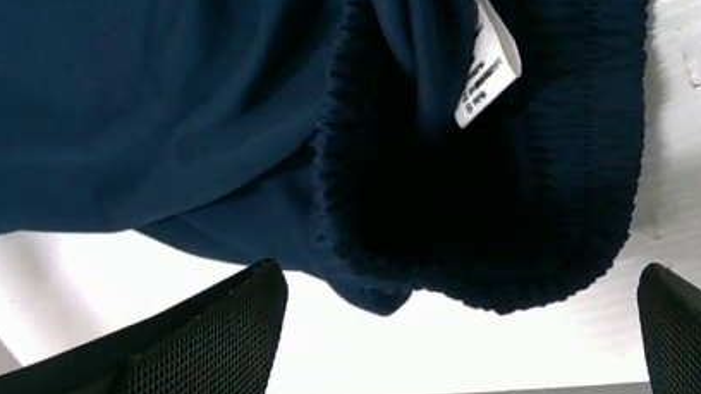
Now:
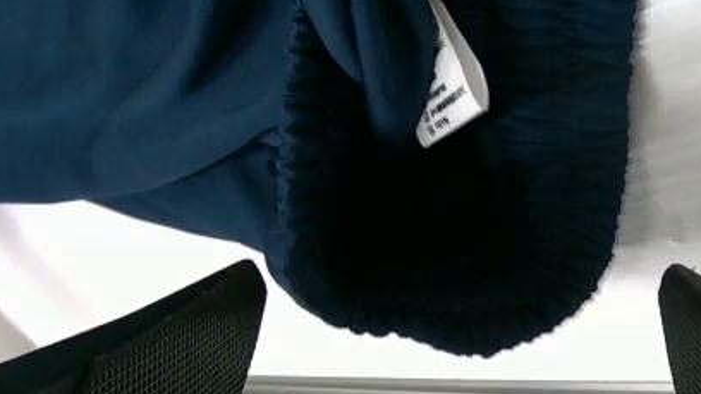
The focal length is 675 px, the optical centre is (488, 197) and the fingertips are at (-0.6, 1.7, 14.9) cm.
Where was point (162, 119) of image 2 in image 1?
[216, 135]
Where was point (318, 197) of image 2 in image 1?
[351, 158]
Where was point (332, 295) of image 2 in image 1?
[362, 257]
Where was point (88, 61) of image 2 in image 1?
[155, 93]
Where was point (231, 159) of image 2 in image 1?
[279, 171]
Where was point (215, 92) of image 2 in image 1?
[269, 108]
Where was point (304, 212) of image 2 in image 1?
[337, 172]
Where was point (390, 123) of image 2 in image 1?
[433, 103]
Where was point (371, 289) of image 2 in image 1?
[402, 255]
